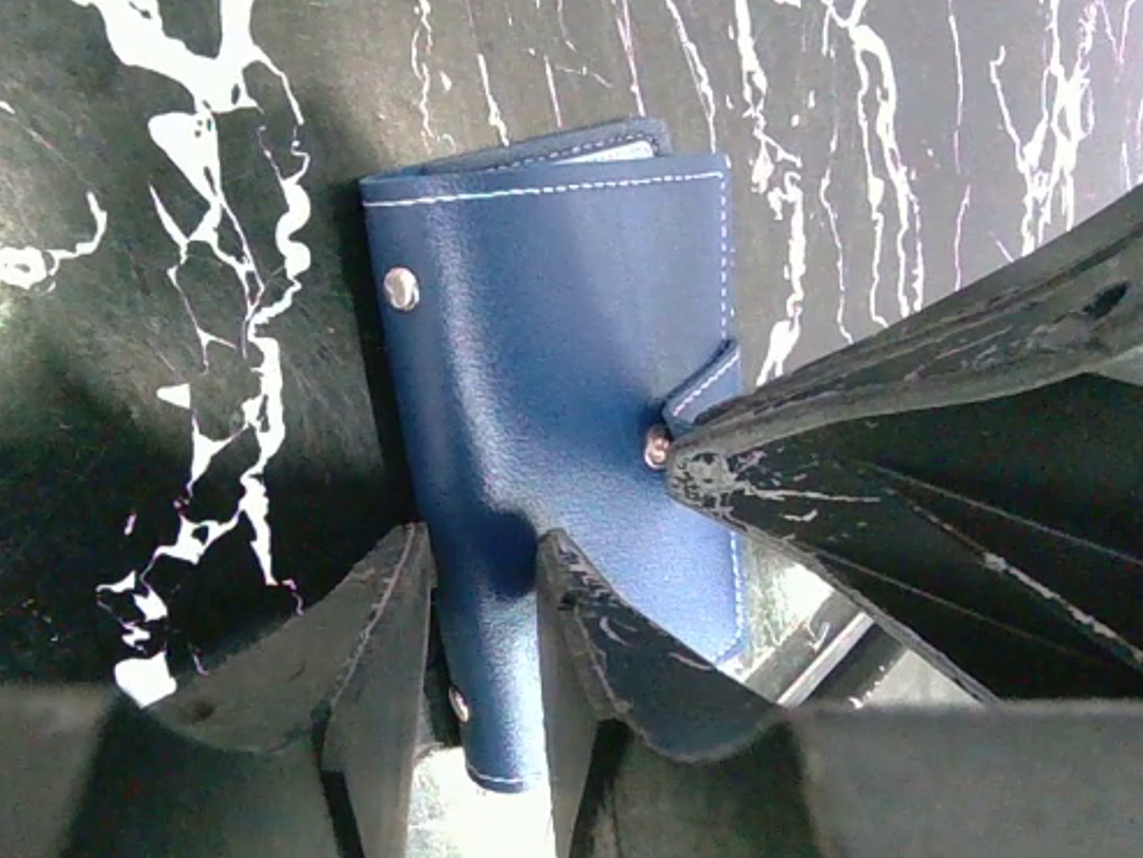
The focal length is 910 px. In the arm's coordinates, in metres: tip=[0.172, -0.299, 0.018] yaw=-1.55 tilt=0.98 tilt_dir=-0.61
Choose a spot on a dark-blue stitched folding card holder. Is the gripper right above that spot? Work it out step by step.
Dark-blue stitched folding card holder: at (556, 334)
Where the gripper would land: (477, 550)
Offset right in the picture ≈ 0.009 m
Offset up in the picture ≈ 0.035 m
Picture right, in the arm's axes = (cos(yaw), sin(yaw)) = (cos(-1.55), sin(-1.55)) = (0.021, -1.000)
Picture up, in the arm's axes = (-sin(yaw), cos(yaw)) = (1.000, 0.021)
Move = offset right × picture right + offset up × picture up = 0.009 × (0.021, -1.000) + 0.035 × (1.000, 0.021) = (0.035, -0.008) m
Target = tip + move = (0.172, -0.299) + (0.035, -0.008) = (0.207, -0.307) m
Length of the move = √(0.035² + (-0.008)²) = 0.036 m
Lined up (within 0.02 m)? 0.036 ≥ 0.02, so no
